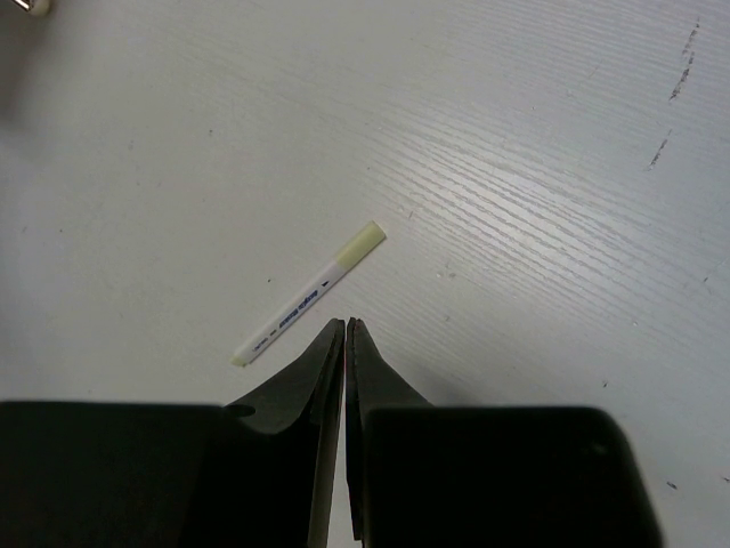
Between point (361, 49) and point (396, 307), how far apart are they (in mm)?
155

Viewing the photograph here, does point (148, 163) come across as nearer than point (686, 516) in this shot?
No

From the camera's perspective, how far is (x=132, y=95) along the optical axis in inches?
12.78

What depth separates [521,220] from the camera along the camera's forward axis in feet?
0.757

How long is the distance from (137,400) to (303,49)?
26.0 centimetres

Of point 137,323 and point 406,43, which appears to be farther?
point 137,323

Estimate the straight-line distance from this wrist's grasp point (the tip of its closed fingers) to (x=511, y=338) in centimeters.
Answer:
11.5

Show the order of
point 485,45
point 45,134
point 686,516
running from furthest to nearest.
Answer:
point 45,134, point 485,45, point 686,516

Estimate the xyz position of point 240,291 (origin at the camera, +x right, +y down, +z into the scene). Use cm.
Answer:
(-8.0, 0.7, 28.5)

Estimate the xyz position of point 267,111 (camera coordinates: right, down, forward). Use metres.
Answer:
(-0.063, -0.108, 0.285)

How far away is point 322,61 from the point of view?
274mm

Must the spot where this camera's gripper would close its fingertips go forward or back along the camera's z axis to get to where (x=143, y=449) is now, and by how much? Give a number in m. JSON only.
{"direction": "back", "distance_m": 0.118}

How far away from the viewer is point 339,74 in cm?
26.9

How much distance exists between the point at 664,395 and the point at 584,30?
18.4 cm

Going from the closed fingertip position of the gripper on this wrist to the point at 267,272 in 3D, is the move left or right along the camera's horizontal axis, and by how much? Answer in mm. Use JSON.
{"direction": "left", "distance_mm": 55}

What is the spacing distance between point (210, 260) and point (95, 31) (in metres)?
0.213

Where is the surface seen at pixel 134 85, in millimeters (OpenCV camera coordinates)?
(-170, -144, 325)

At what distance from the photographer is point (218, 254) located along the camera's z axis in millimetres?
292

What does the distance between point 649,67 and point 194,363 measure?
0.307m

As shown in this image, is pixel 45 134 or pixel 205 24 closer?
pixel 205 24

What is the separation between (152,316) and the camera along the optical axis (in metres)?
0.308

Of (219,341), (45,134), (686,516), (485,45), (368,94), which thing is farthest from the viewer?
(45,134)

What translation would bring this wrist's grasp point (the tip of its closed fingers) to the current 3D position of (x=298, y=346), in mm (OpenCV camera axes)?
(-34, 23, 120)

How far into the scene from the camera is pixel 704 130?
8.11 inches

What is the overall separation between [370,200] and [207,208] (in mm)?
115

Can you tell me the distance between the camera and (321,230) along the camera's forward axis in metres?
0.268

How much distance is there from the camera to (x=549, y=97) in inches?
9.03
